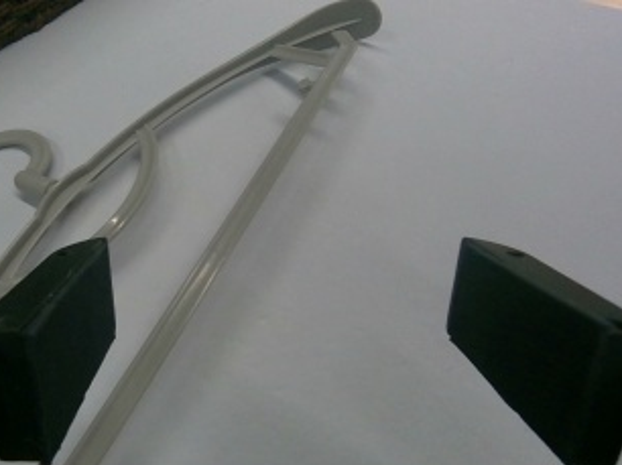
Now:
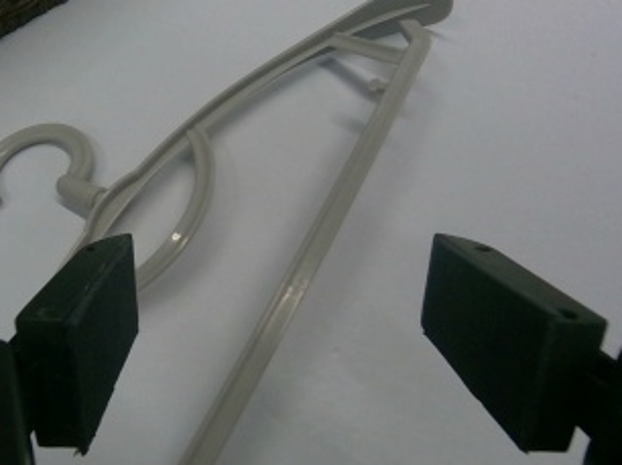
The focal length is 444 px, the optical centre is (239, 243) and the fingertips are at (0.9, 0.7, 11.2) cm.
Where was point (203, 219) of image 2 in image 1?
[142, 205]
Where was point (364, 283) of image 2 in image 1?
[294, 257]
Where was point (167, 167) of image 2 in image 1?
[118, 164]
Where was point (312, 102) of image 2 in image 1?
[255, 106]
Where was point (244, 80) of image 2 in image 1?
[192, 86]
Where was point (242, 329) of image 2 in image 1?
[166, 302]
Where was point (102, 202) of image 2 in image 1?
[53, 191]
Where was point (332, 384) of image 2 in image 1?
[260, 348]
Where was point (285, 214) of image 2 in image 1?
[221, 200]
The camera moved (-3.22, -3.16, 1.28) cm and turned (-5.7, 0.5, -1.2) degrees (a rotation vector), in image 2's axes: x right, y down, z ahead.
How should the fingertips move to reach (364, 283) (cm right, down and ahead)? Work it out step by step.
Match in image 1: (294, 257)
Lens distortion: small
Corrected for the turn = (294, 257) rotated by (5.7, -0.5, 1.2) degrees = (290, 214)
Shift in x = 290 - 364 = -74 px
Pixels from centre = 290 - 239 = 51 px
Depth = (focal length × move right - pixels from centre × move ahead) / shift = (444 × (-3.22) - 51 × 1.28) / (-74) = (-1429.68 - 65.28) / (-74) = -1494.96 / (-74) = 20.2 cm
Right of the camera = (x - centre x) × depth / focal length = (364 - 239) × 20.2 / 444 = 5.7 cm
Down from the camera = (y - centre y) × depth / focal length = (283 - 243) × 20.2 / 444 = 1.8 cm
Offset = (right, down, depth) - fingertips = (5.7, 1.8, 20.2) - (0.9, 0.7, 11.2) = (4.8, 1.1, 9.0) cm
Would the fingertips close on that exact spot? no
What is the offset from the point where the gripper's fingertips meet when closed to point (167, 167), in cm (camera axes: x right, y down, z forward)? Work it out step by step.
Match in image 1: (118, 164)
Lens distortion: small
Corrected for the turn = (118, 164) rotated by (5.7, -0.5, 1.2) degrees = (113, 115)
Shift in x = 113 - 167 = -54 px
Pixels from centre = 113 - 239 = -126 px
Depth = (focal length × move right - pixels from centre × move ahead) / shift = (444 × (-3.22) - (-126) × 1.28) / (-54) = (-1429.68 - (-161.28)) / (-54) = -1268.4 / (-54) = 23.5 cm
Right of the camera = (x - centre x) × depth / focal length = (167 - 239) × 23.5 / 444 = -3.8 cm
Down from the camera = (y - centre y) × depth / focal length = (167 - 243) × 23.5 / 444 = -4.0 cm
Offset = (right, down, depth) - fingertips = (-3.8, -4.0, 23.5) - (0.9, 0.7, 11.2) = (-4.7, -4.7, 12.3) cm
Would the fingertips close on that exact spot? no
